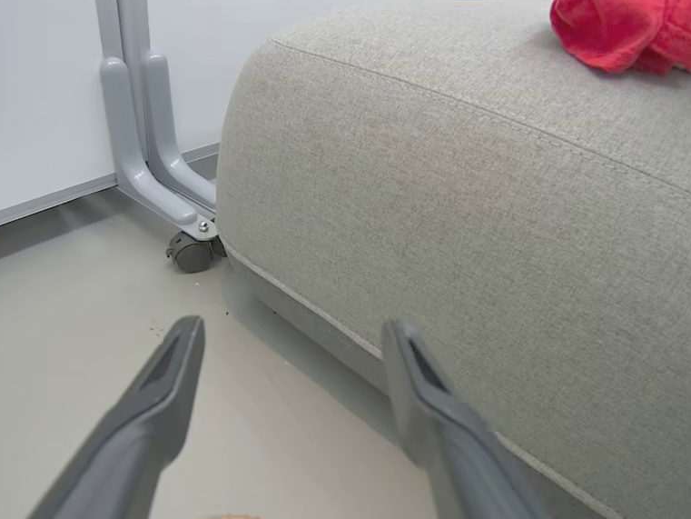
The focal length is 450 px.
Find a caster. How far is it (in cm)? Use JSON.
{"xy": [192, 253], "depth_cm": 61.7}
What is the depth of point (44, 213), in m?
0.69
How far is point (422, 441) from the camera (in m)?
0.08
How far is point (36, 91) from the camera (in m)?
0.52
